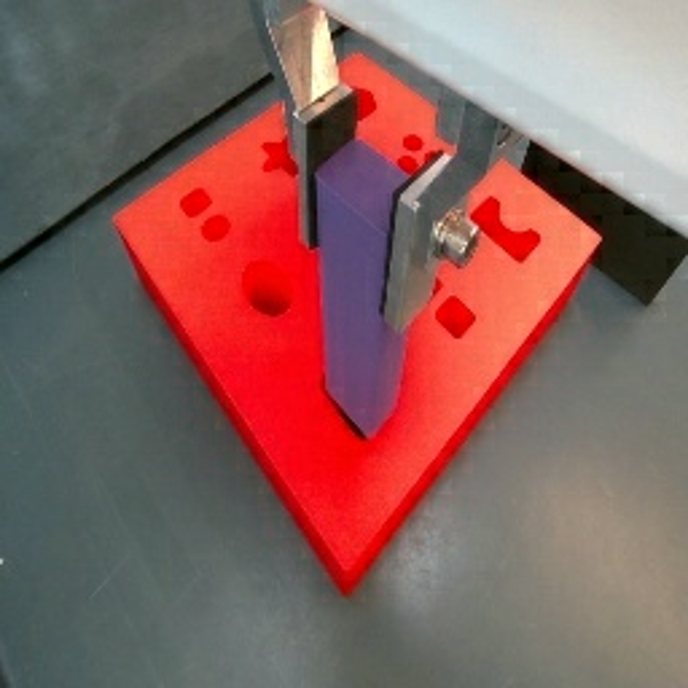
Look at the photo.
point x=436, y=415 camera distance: 214 millimetres
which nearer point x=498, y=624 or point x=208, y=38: Point x=498, y=624
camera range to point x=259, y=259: 259 millimetres
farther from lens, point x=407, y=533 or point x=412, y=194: Point x=407, y=533
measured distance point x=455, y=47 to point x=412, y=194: 42 millimetres
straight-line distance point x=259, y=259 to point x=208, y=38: 226 millimetres
